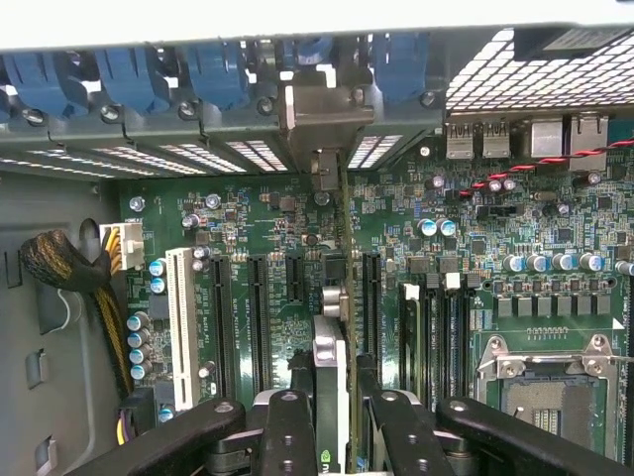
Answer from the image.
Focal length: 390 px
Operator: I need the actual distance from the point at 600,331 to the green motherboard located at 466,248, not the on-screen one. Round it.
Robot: Close to 9cm.
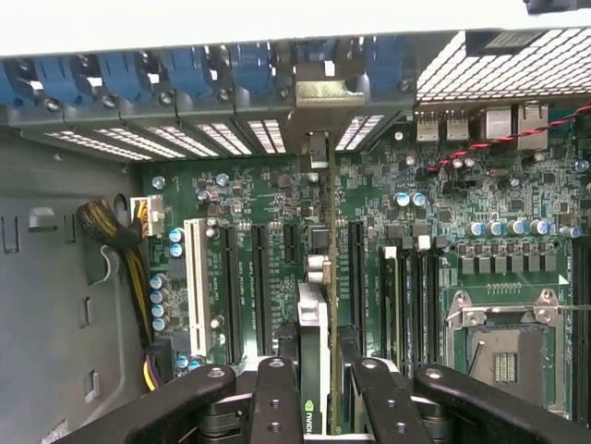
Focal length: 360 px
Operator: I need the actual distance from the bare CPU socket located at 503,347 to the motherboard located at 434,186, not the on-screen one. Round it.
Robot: Close to 11cm.
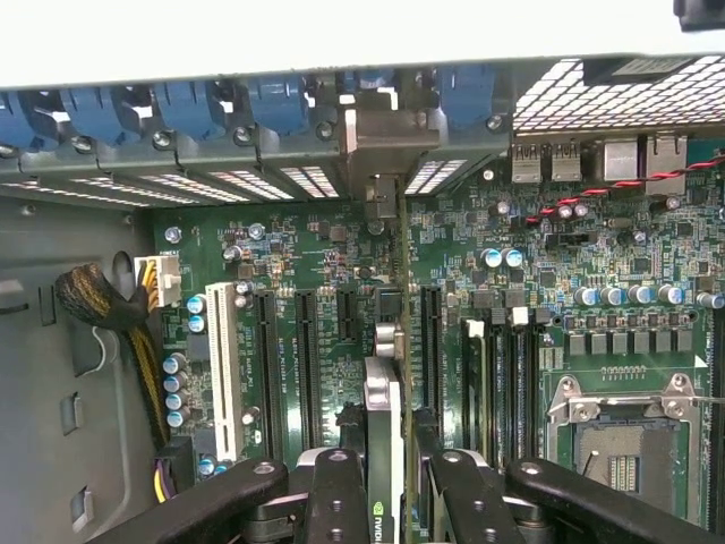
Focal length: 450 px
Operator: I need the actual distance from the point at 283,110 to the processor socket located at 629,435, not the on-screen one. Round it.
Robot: Close to 23cm.
